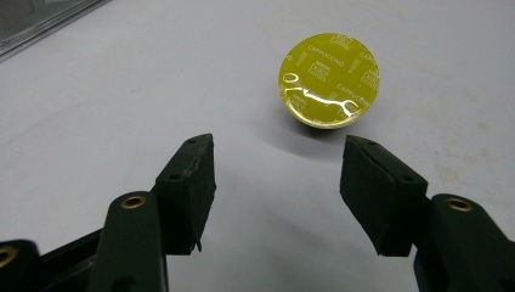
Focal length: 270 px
Input: From this photo, how wide is the yellow-lidded capsule at (329, 78)?
[A] 5.2 cm
[B] 10.5 cm
Output: A
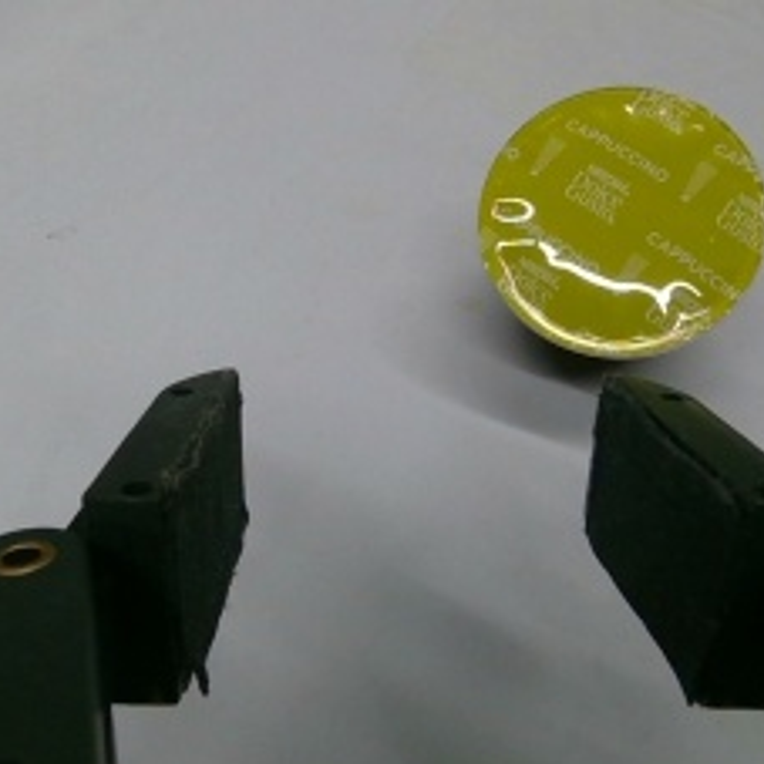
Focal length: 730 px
Input: From this photo, how wide is the yellow-lidded coffee capsule at (627, 220)?
[A] 5.3 cm
[B] 1.2 cm
[C] 0.5 cm
[D] 2.5 cm
Output: A
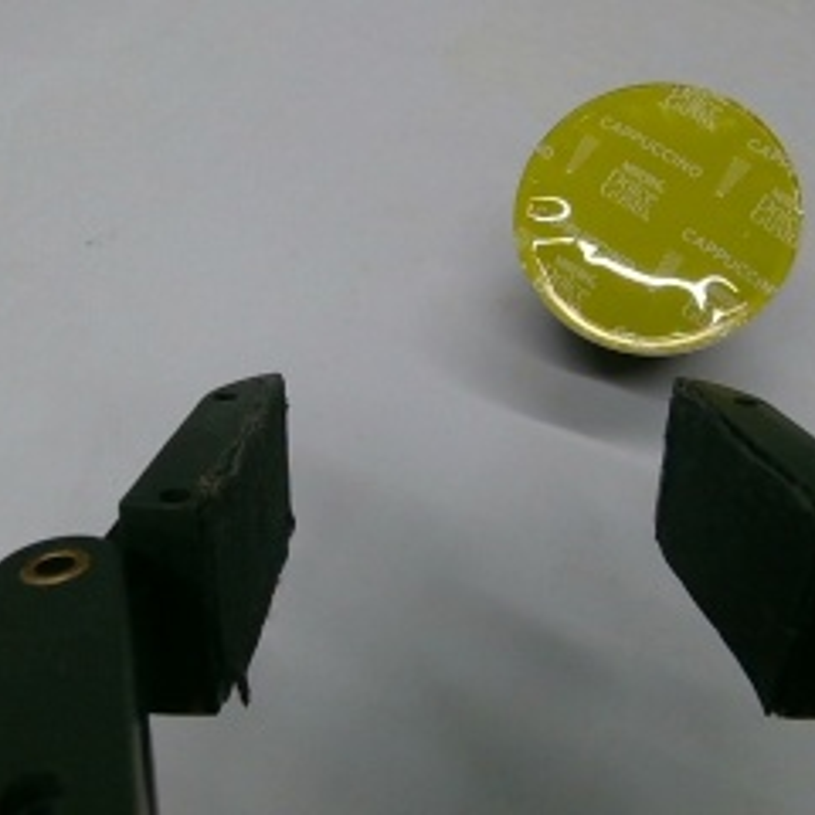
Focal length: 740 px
Input: From this photo, how wide is the capsule at (657, 212)?
[A] 3.3 cm
[B] 5.4 cm
Output: B
